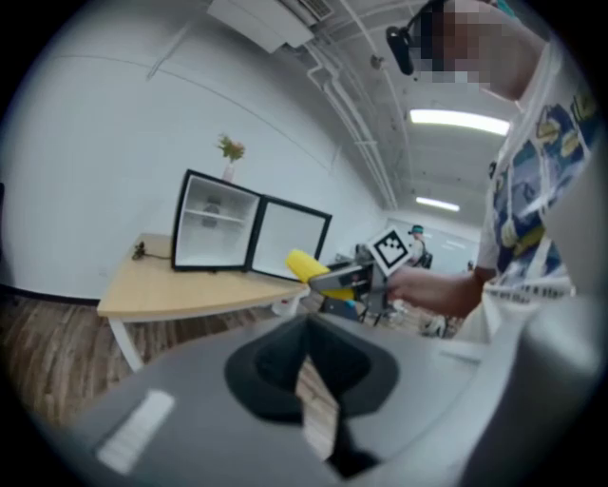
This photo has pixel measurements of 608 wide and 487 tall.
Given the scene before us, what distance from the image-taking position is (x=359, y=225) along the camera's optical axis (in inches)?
151.39

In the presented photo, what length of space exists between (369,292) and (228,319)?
5.023 feet

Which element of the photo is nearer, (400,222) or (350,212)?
(350,212)

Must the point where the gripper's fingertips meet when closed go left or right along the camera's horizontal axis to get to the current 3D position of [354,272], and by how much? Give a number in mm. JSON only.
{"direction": "right", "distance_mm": 79}

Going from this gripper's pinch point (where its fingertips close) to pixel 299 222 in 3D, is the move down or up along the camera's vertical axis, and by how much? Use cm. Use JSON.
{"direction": "up", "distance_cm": 17.5}

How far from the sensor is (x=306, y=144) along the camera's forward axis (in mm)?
1842

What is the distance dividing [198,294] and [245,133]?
1554mm

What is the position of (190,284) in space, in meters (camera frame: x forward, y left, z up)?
(0.530, 0.515, -0.187)

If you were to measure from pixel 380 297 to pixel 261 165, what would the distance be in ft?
5.605

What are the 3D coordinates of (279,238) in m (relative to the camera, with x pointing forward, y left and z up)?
(0.808, 0.146, 0.029)

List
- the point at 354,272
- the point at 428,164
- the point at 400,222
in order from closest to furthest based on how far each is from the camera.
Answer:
the point at 354,272 → the point at 428,164 → the point at 400,222

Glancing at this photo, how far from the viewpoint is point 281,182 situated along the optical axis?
1.742m

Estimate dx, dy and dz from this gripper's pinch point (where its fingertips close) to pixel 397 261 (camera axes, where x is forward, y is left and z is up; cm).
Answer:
(10.8, -14.8, 2.3)

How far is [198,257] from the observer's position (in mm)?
700

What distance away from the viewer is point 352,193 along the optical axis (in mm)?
3147

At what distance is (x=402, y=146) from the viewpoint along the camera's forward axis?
2.875 meters

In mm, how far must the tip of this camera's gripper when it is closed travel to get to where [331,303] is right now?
1467

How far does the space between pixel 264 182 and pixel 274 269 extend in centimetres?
118.7

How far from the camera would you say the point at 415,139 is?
2.264 m

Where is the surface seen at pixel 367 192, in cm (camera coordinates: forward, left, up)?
(373.2, -174.1, 143.1)

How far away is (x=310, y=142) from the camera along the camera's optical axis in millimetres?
1889

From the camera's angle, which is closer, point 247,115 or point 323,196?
point 247,115

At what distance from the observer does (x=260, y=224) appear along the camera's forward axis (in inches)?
30.50

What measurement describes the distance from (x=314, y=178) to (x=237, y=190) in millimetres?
1737

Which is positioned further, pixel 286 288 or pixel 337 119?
pixel 337 119

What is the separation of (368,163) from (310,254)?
111.38 inches

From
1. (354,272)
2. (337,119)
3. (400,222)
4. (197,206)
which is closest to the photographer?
(354,272)
